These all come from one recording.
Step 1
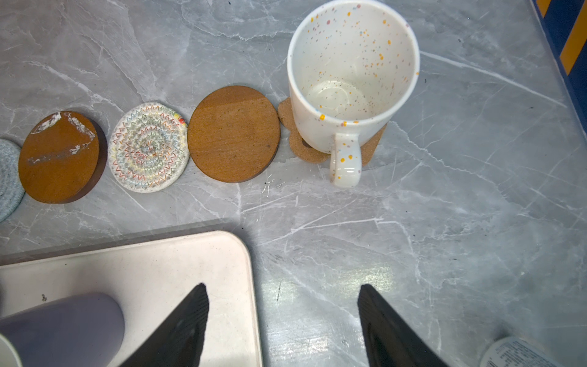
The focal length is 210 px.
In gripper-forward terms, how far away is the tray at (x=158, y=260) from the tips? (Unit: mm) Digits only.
108
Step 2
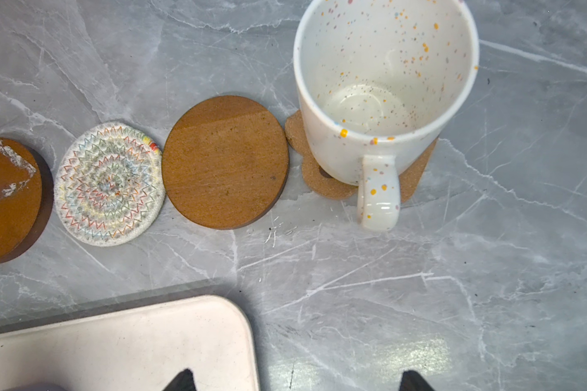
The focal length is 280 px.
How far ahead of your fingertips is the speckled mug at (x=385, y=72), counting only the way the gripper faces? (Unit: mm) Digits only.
173
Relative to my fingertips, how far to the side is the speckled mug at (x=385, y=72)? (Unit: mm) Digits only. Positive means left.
-65
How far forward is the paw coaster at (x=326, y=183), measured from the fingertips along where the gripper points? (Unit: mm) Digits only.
157
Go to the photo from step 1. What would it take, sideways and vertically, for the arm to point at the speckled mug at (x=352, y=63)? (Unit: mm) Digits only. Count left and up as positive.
[-67, 90]
